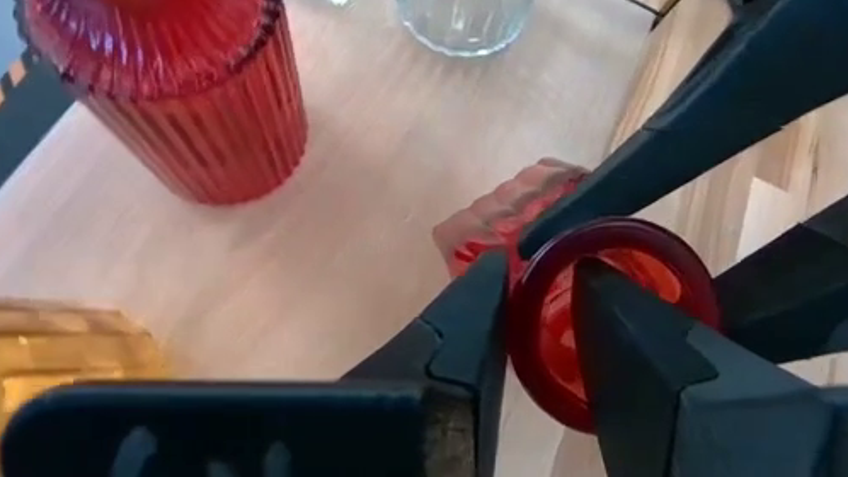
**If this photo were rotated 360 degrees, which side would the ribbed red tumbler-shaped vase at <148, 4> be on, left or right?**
left

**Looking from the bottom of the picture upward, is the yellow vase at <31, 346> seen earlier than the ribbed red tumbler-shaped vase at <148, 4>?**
yes

